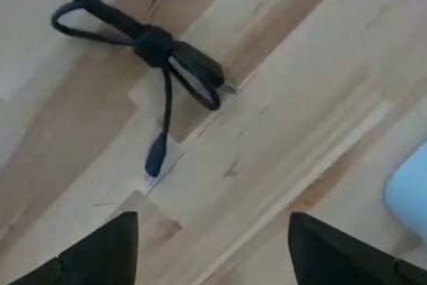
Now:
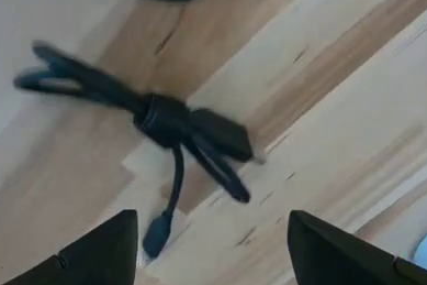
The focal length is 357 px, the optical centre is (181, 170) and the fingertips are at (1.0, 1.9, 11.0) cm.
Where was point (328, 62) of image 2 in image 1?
[281, 12]
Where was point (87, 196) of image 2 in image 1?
[101, 122]
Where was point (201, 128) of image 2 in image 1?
[182, 49]
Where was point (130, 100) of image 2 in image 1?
[131, 25]
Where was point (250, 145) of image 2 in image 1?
[224, 76]
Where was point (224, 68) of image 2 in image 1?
[203, 17]
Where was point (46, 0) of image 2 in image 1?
out of view
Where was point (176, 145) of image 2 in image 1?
[166, 68]
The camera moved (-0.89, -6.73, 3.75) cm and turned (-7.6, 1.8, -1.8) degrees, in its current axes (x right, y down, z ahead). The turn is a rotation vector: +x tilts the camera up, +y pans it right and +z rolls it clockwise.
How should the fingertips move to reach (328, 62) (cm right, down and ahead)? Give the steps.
Match in image 1: (281, 12)
Lens distortion: small
With the camera's turn undone = (281, 12) rotated by (7.6, -1.8, 1.8) degrees = (282, -43)
Parallax in y = -43 − 62 = -105 px
Pixels from centre = -43 − 170 = -213 px
Depth = (focal length × move down − pixels from centre × move ahead) / parallax = (357 × (-6.73) − (-213) × 3.75) / (-105) = (-2402.61 − (-798.75)) / (-105) = -1603.86 / (-105) = 15.3 cm
Right of the camera = (x − centre x) × depth / focal length = (328 − 181) × 15.3 / 357 = 6.3 cm
Down from the camera = (y − centre y) × depth / focal length = (62 − 170) × 15.3 / 357 = -4.6 cm
Offset = (right, down, depth) − fingertips = (6.3, -4.6, 15.3) − (1.0, 1.9, 11.0) = (5.3, -6.5, 4.3) cm
Between the fingers? no
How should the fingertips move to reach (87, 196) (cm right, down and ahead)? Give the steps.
Match in image 1: (101, 122)
Lens distortion: small
With the camera's turn undone = (101, 122) rotated by (7.6, -1.8, 1.8) degrees = (89, 69)
Parallax in y = 69 − 196 = -127 px
Pixels from centre = 69 − 170 = -101 px
Depth = (focal length × move down − pixels from centre × move ahead) / parallax = (357 × (-6.73) − (-101) × 3.75) / (-127) = (-2402.61 − (-378.75)) / (-127) = -2023.86 / (-127) = 15.9 cm
Right of the camera = (x − centre x) × depth / focal length = (87 − 181) × 15.9 / 357 = -4.2 cm
Down from the camera = (y − centre y) × depth / focal length = (196 − 170) × 15.9 / 357 = 1.2 cm
Offset = (right, down, depth) − fingertips = (-4.2, 1.2, 15.9) − (1.0, 1.9, 11.0) = (-5.2, -0.7, 4.9) cm
Between the fingers? no
